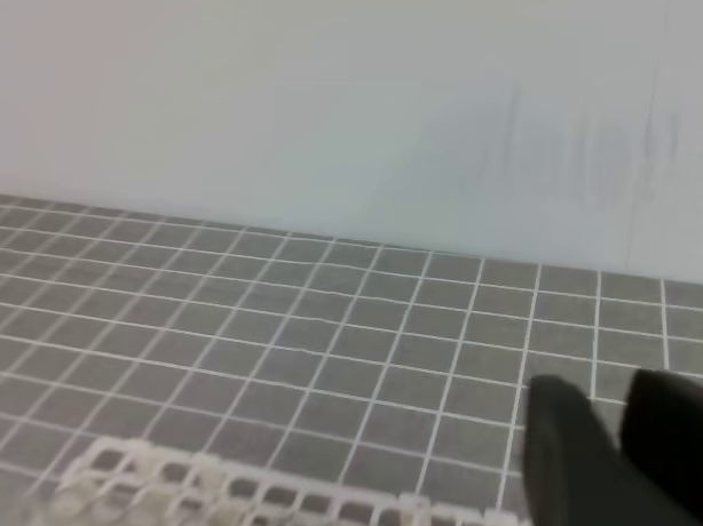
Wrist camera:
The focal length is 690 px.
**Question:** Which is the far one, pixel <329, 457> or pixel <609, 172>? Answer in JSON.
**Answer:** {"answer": "pixel <609, 172>"}

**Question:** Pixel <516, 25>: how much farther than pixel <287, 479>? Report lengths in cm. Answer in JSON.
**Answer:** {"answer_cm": 7.9}

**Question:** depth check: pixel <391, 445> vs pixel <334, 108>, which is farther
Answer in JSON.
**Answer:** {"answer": "pixel <334, 108>"}

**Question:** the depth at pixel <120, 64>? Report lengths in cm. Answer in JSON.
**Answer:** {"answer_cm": 64.9}

